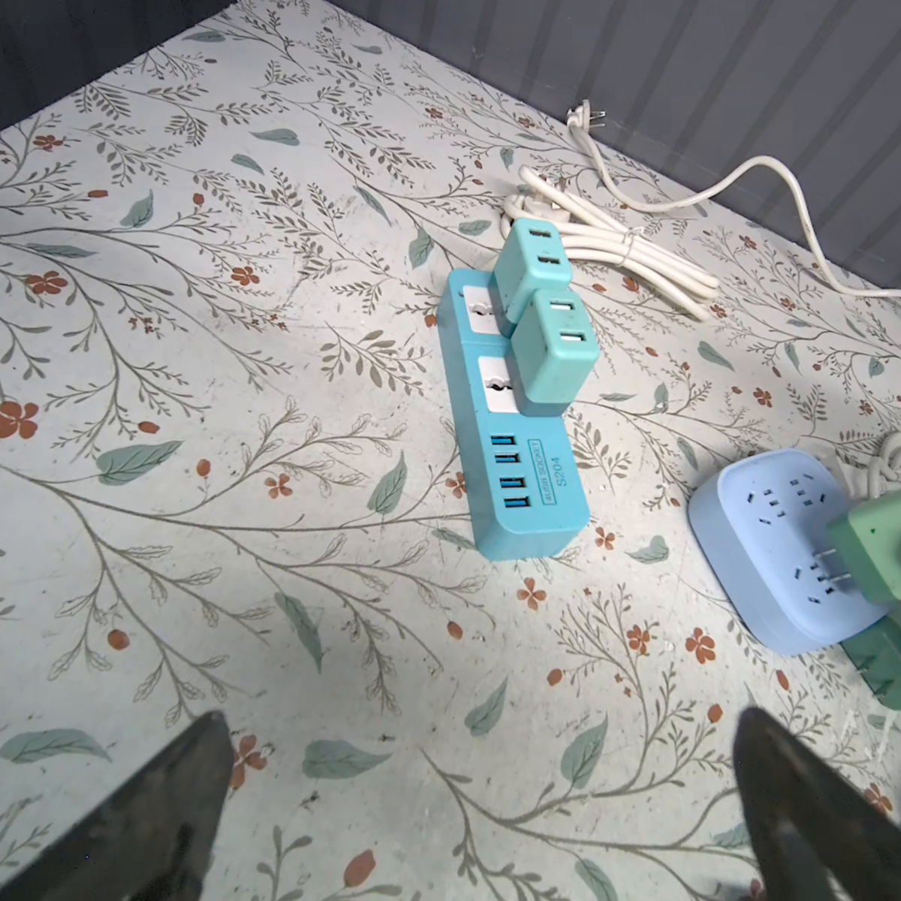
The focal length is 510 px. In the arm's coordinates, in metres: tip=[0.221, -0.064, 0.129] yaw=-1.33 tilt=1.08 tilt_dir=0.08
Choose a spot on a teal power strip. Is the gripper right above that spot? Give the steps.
Teal power strip: pixel (519, 474)
Going straight down, the gripper lands at: (385, 779)
Gap right in the picture ≈ 0.048 m
Gap up in the picture ≈ 0.115 m
Picture right, in the arm's axes = (cos(yaw), sin(yaw)) = (cos(-1.33), sin(-1.33)) = (0.238, -0.971)
Picture up, in the arm's axes = (-sin(yaw), cos(yaw)) = (0.971, 0.238)
Move = gap right × picture right + gap up × picture up = 0.048 × (0.238, -0.971) + 0.115 × (0.971, 0.238) = (0.123, -0.019) m
Goal = tip + move = (0.221, -0.064) + (0.123, -0.019) = (0.344, -0.083) m
Length of the move = √(0.123² + (-0.019)²) = 0.124 m
Lined up (within 0.02 m)? 0.124 ≥ 0.02, so no
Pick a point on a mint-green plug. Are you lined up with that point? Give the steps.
Mint-green plug: pixel (874, 547)
Going straight down, the gripper lands at: (385, 779)
Gap right in the picture ≈ 0.208 m
Gap up in the picture ≈ 0.085 m
Picture right, in the arm's axes = (cos(yaw), sin(yaw)) = (cos(-1.33), sin(-1.33)) = (0.238, -0.971)
Picture up, in the arm's axes = (-sin(yaw), cos(yaw)) = (0.971, 0.238)
Move = gap right × picture right + gap up × picture up = 0.208 × (0.238, -0.971) + 0.085 × (0.971, 0.238) = (0.132, -0.182) m
Goal = tip + move = (0.221, -0.064) + (0.132, -0.182) = (0.353, -0.246) m
Length of the move = √(0.132² + (-0.182)²) = 0.225 m
Lined up (within 0.02 m)? 0.225 ≥ 0.02, so no
